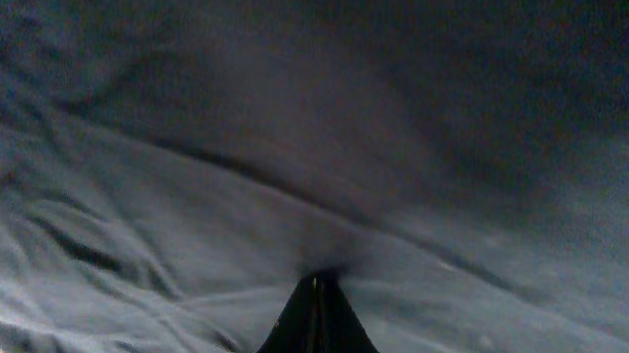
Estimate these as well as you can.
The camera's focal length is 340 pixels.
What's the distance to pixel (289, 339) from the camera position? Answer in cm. ~6.1 cm.
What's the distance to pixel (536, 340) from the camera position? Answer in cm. ~8.8 cm.
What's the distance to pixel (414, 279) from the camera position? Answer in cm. ~9.3 cm.
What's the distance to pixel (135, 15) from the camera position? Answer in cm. ~8.0 cm.
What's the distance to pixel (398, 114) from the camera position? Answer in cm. ~7.3 cm.
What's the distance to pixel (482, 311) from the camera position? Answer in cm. ~9.0 cm.
